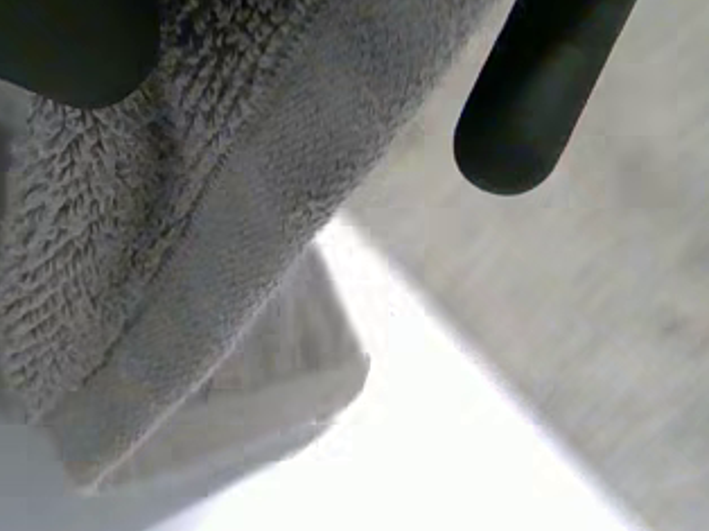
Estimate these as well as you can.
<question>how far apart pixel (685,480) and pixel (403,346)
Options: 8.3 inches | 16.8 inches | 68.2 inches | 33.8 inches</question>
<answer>8.3 inches</answer>
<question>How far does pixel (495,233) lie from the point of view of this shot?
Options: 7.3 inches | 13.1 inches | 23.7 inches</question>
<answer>23.7 inches</answer>
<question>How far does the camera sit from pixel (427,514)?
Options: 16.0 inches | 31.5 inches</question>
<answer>16.0 inches</answer>
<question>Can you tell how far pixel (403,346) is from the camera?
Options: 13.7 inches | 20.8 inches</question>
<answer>20.8 inches</answer>
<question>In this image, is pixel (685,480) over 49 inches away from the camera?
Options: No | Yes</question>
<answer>No</answer>
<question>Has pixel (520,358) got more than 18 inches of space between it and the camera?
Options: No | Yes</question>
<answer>Yes</answer>
